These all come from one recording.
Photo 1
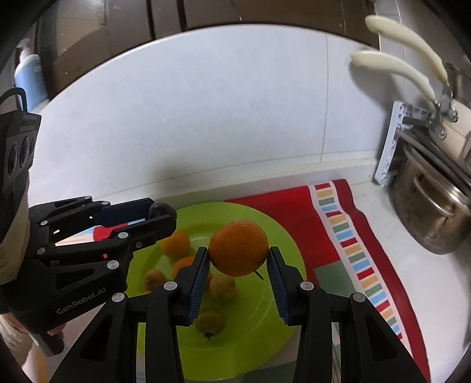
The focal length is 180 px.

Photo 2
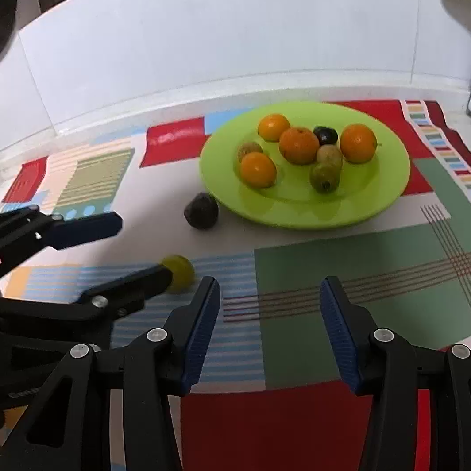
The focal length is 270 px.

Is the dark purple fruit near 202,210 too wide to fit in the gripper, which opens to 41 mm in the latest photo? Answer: No.
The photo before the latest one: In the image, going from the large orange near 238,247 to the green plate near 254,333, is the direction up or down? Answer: Down.
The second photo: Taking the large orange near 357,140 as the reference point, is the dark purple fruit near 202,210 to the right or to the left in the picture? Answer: Left.
